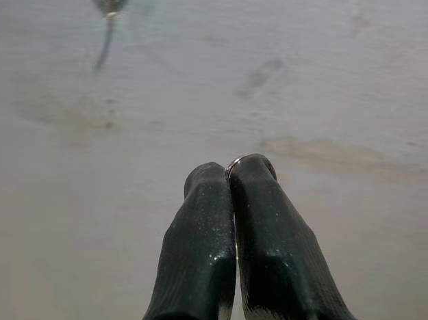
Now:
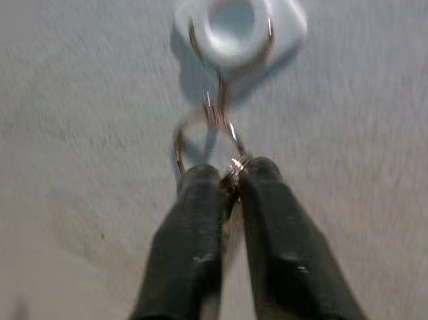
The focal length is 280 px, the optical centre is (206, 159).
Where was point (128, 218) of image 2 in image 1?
[78, 89]
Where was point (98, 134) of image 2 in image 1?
[59, 43]
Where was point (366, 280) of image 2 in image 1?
[180, 95]
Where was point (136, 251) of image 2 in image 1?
[84, 108]
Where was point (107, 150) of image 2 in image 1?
[65, 52]
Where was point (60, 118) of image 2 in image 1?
[37, 35]
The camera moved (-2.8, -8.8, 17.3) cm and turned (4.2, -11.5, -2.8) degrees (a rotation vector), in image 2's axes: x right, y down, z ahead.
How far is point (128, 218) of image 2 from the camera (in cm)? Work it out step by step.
In image 1: (78, 89)
Lens distortion: small
Without the rotation = (78, 89) rotated by (-4.2, 11.5, 2.8) degrees = (145, 110)
Disparity in y = 110 - 218 = -108 px
Pixels from centre = 110 - 159 = -49 px
Depth = (focal length · move down - pixels from centre · move ahead) / disparity = (280 · (-8.8) - (-49) · 17.3) / (-108) = (-2464 - (-847.7)) / (-108) = -1616.3 / (-108) = 15.0 cm
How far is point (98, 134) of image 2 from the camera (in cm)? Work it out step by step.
In image 1: (59, 43)
Lens distortion: small
Without the rotation = (59, 43) rotated by (-4.2, 11.5, 2.8) degrees = (132, 69)
Disparity in y = 69 - 134 = -65 px
Pixels from centre = 69 - 159 = -90 px
Depth = (focal length · move down - pixels from centre · move ahead) / disparity = (280 · (-8.8) - (-90) · 17.3) / (-65) = (-2464 - (-1557)) / (-65) = -907 / (-65) = 14.0 cm
